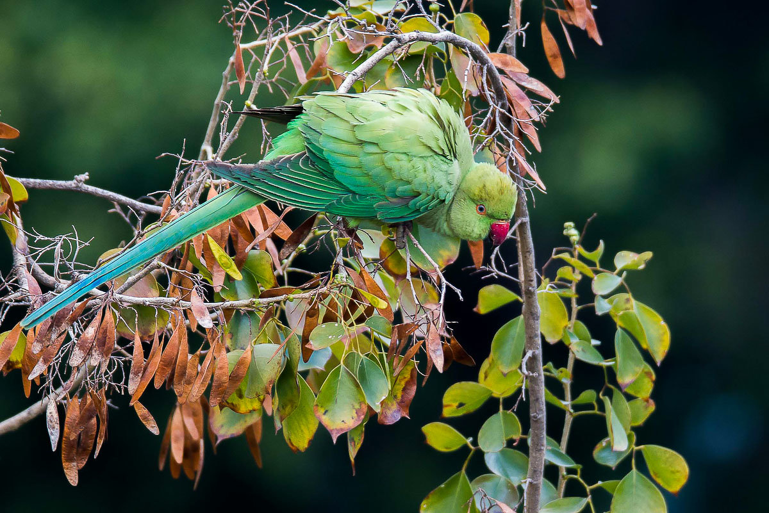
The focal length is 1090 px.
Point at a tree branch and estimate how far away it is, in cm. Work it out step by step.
Location: (90, 189)
Opposite edges: (16, 179), (161, 208)
Span in the image = sqrt((161 - 16)**2 + (208 - 179)**2) = 148 px
Physical span ~ 10.1 cm
Distance = focal length * physical span / span in the image = 1090 * 10.1 / 148 = 74.4 cm
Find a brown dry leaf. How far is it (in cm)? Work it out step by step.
Location: (70, 442)
Opposite edges: (70, 484), (72, 398)
Span in the image = sqrt((72 - 70)**2 + (484 - 398)**2) = 86 px
Physical span ~ 4.9 cm
Distance = focal length * physical span / span in the image = 1090 * 4.9 / 86 = 62.1 cm
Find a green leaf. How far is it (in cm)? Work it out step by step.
Location: (288, 382)
Opposite edges: (282, 421), (295, 336)
Span in the image = sqrt((295 - 282)**2 + (421 - 336)**2) = 86 px
Physical span ~ 5.1 cm
Distance = focal length * physical span / span in the image = 1090 * 5.1 / 86 = 64.6 cm
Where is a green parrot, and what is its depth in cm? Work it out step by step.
Location: (345, 177)
Opposite edges: (22, 323), (471, 146)
Span in the image = sqrt((471 - 22)**2 + (323 - 146)**2) = 483 px
Physical span ~ 33.3 cm
Distance = focal length * physical span / span in the image = 1090 * 33.3 / 483 = 75.1 cm
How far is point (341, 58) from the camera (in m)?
0.750
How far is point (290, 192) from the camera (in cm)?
72.4
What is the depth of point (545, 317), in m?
0.730
